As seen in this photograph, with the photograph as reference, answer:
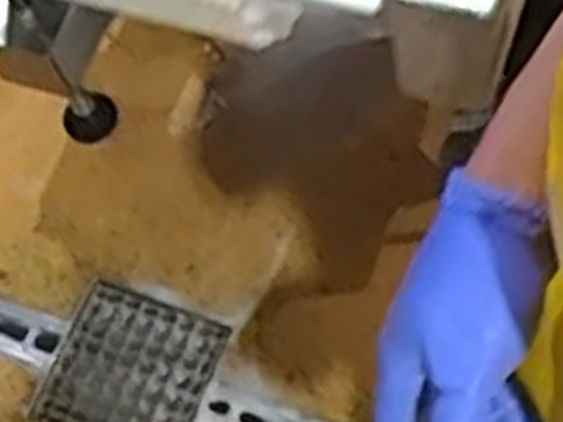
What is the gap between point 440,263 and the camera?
1.709 feet

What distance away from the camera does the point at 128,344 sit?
152.6 centimetres

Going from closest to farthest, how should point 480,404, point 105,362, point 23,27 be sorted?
point 480,404 → point 23,27 → point 105,362

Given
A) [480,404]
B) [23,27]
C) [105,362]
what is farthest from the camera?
[105,362]

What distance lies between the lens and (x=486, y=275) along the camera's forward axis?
504 mm

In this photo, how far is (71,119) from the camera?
158.9cm

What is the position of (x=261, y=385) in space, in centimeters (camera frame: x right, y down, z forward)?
(-2.4, 21.2, 146.3)

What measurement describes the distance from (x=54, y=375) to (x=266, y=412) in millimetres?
272

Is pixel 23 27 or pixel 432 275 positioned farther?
pixel 23 27

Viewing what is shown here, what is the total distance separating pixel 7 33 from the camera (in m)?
1.386

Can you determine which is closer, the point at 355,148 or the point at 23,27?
the point at 23,27

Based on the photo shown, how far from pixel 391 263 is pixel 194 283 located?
25.4 centimetres

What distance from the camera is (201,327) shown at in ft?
5.032

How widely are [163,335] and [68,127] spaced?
0.302 metres

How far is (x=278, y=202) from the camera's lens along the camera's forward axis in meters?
1.559

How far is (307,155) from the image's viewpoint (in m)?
1.593

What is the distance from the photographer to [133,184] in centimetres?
158.1

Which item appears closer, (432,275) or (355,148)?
(432,275)

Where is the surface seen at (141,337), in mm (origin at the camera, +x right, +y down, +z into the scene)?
(-176, 160, 1530)

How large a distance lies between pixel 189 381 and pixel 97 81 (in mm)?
430

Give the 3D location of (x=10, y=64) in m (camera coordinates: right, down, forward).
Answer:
(-0.321, -0.174, 1.452)

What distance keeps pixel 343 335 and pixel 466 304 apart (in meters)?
0.971

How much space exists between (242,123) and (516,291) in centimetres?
114.1
